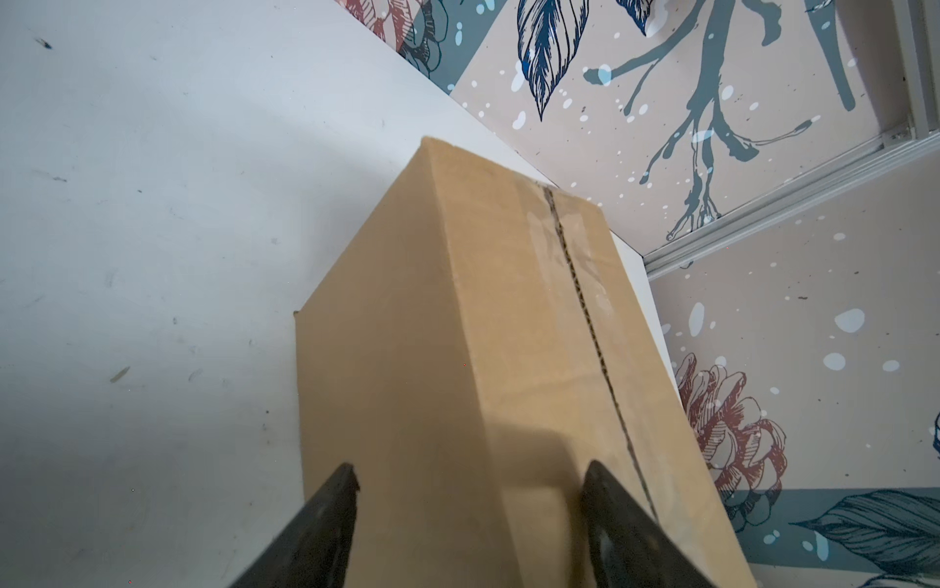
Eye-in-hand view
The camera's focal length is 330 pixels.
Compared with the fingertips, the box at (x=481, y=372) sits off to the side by 0.5 centimeters to the right.
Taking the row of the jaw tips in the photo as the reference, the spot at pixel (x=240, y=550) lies below it.
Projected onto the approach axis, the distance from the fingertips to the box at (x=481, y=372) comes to 1.0 centimeters.
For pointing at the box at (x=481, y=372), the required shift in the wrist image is up.
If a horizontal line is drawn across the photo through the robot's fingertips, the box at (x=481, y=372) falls above it.
